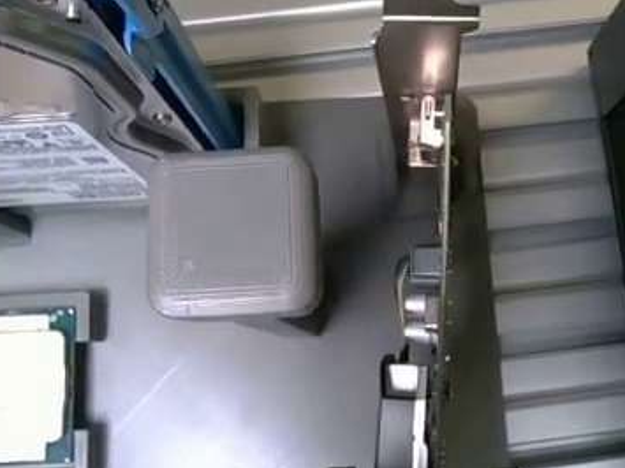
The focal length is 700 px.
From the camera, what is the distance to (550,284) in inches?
9.97

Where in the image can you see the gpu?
(426, 273)

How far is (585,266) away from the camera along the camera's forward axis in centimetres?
25.2

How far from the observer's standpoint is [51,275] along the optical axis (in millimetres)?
262

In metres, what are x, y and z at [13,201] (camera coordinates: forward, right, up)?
(0.233, -0.097, 0.011)

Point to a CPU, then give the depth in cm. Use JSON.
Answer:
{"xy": [6, 391], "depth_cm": 24.3}

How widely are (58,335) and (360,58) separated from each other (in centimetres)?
15.2

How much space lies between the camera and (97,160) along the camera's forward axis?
19.7 centimetres

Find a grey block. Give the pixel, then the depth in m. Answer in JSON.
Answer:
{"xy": [233, 234], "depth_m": 0.115}

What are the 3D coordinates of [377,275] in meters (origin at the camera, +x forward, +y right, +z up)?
(0.254, 0.024, -0.015)

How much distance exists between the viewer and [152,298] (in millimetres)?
117

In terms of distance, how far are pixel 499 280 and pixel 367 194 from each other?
0.059m

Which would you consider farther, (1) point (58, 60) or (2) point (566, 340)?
(2) point (566, 340)

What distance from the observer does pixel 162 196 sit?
0.388 feet

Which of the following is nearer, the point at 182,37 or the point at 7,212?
the point at 182,37

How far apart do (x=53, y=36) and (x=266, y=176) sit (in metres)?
0.052

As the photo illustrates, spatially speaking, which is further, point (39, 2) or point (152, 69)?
point (152, 69)

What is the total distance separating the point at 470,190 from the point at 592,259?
0.172ft

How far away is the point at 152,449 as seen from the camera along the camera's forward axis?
0.248 metres

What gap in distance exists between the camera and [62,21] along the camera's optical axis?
0.131 metres
